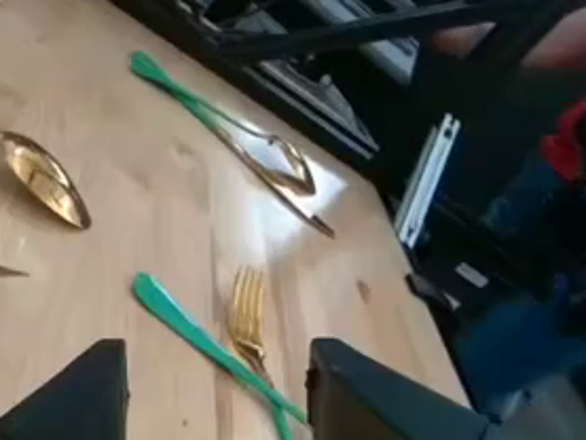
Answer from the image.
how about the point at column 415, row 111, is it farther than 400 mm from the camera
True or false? true
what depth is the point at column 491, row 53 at 70.6 cm
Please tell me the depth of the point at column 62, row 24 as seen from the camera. 52.1 cm
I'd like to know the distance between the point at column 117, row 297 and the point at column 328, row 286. 21.0 cm
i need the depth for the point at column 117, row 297 32.3 cm
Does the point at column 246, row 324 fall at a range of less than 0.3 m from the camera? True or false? false
